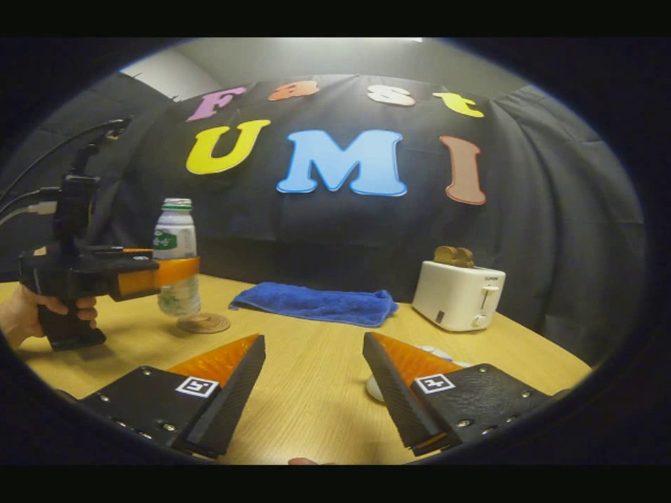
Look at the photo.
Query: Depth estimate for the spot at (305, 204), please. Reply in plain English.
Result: About 65.3 centimeters from the camera.
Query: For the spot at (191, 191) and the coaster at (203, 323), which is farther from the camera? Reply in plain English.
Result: The spot at (191, 191), it's more distant.
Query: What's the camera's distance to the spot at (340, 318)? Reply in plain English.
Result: I'd estimate 43.8 centimeters.
